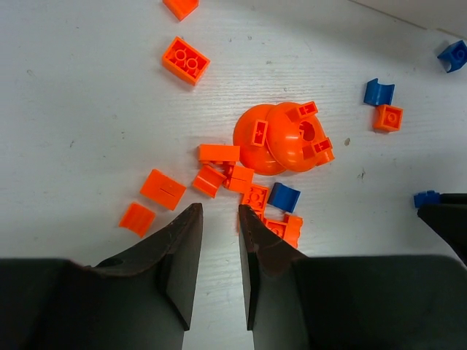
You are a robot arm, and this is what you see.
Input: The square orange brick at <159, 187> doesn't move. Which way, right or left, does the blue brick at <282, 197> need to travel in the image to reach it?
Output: Left.
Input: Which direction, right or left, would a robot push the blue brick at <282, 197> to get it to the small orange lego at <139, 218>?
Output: Left.
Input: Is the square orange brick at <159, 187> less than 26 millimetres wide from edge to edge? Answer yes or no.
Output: Yes.
